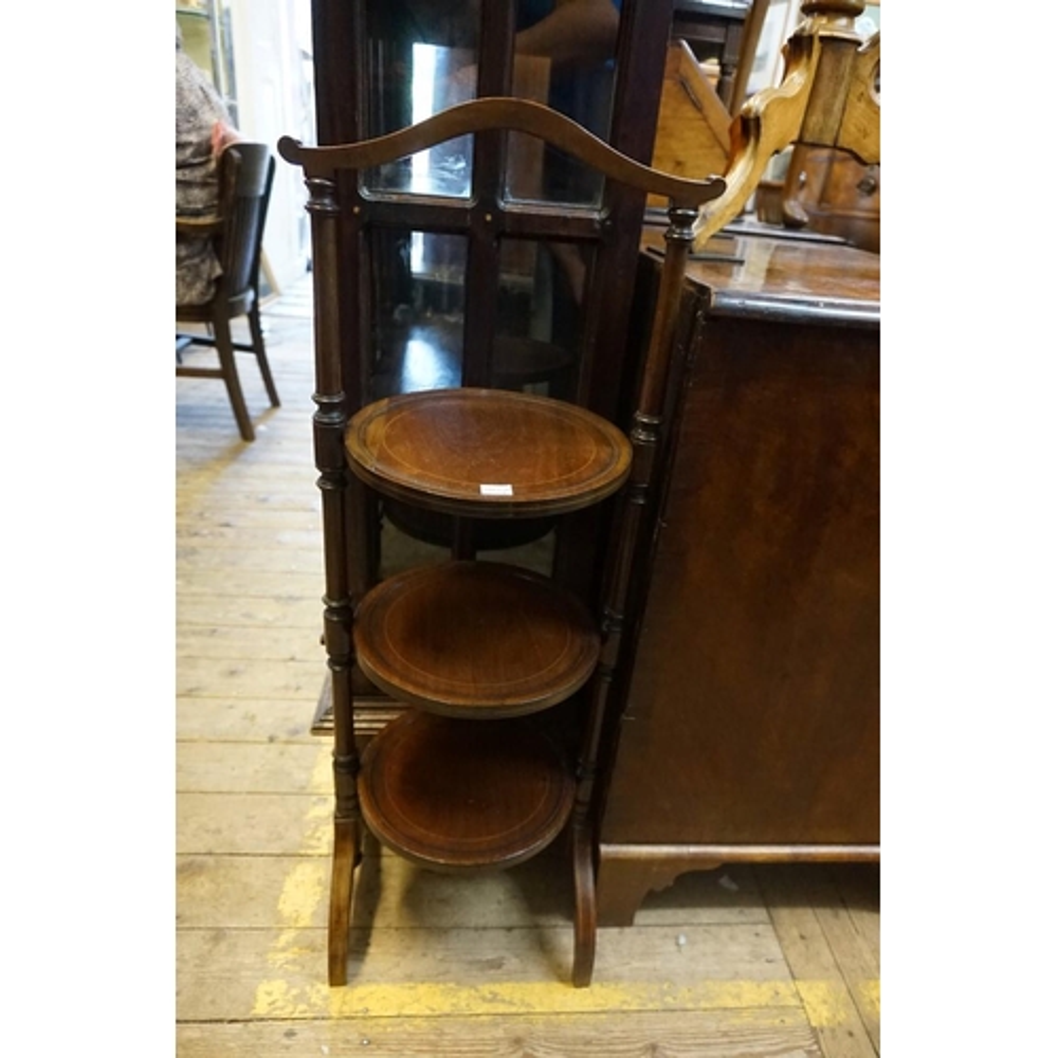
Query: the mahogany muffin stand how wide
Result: 307 mm
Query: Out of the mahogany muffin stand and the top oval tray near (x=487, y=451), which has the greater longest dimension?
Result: the mahogany muffin stand
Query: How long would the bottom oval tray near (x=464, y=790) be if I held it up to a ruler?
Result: 234 mm
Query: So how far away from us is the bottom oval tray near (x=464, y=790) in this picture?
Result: 1050 mm
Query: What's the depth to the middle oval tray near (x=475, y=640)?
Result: 972 mm
